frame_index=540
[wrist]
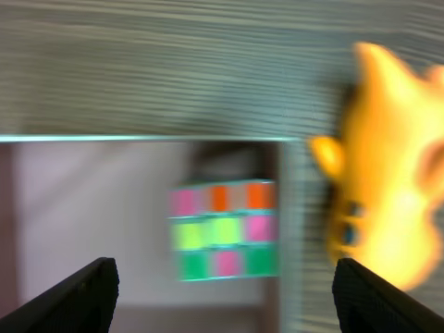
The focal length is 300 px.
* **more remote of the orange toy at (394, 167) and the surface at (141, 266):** The surface at (141, 266)
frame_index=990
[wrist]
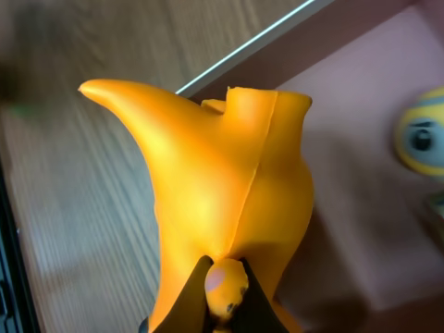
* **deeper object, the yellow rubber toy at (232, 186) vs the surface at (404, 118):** The surface at (404, 118)
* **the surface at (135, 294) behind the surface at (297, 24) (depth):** 0.14 m
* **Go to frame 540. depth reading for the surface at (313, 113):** 0.22 m
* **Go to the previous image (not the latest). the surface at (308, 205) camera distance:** 0.23 m
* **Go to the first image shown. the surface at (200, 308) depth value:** 0.23 m
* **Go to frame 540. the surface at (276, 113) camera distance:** 0.22 m
